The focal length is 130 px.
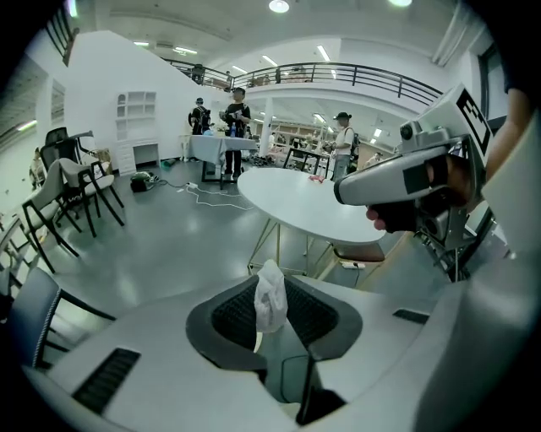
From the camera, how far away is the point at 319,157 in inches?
79.84

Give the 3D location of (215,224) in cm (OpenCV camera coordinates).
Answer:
(-56.8, 13.3, 126.7)

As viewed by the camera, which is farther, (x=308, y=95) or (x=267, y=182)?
(x=308, y=95)

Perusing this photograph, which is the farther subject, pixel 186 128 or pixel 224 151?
pixel 186 128

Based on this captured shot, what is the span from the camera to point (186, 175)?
7.665 ft

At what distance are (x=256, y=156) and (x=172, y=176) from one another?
3143mm

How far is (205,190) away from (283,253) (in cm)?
154.6

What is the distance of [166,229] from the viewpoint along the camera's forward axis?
1046 mm

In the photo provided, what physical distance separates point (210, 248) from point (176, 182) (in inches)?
68.66

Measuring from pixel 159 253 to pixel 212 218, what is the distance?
2.073ft

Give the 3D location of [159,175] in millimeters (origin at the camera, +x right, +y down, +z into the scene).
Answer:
(-2368, -772, 2170)

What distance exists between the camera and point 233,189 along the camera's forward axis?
81.62 inches

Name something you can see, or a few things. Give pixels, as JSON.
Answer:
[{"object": "crumpled white tissue", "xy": [271, 295]}, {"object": "railed balcony", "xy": [338, 71]}]

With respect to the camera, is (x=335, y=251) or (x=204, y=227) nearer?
(x=335, y=251)

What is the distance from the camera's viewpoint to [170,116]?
2.572 metres

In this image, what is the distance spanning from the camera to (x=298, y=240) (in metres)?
1.274

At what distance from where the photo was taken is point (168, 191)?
5.418ft

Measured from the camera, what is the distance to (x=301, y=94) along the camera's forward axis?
3.346 m
